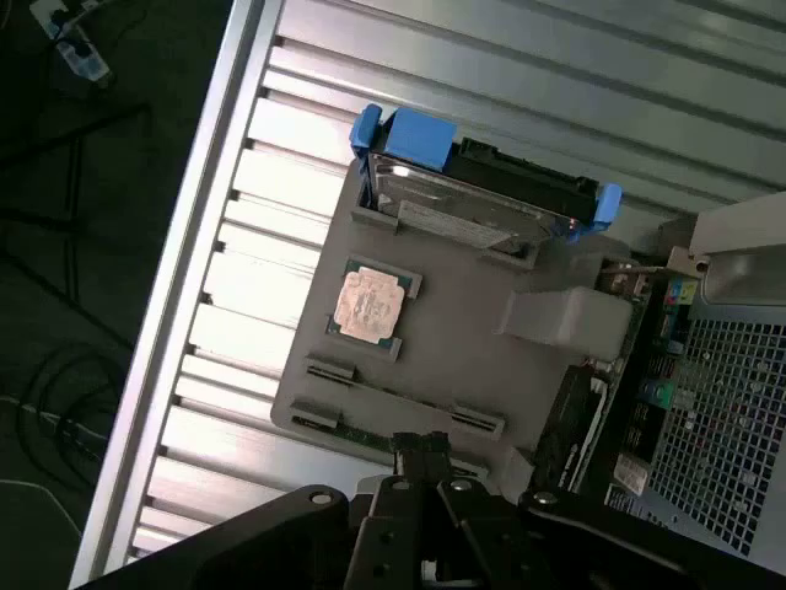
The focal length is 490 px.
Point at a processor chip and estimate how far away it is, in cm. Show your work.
Position in the image: (372, 295)
Edge pixels: (358, 338), (379, 272)
Apparent size = √((379 - 358)² + (338 - 272)²) = 69 px
Actual size ≈ 4.8 cm
Depth = focal length × actual size / apparent size = 490 × 4.8 / 69 = 34.1 cm
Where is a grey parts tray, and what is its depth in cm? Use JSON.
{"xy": [459, 377], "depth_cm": 34.9}
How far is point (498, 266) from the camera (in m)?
0.35
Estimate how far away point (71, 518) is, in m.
1.19
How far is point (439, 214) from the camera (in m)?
0.28
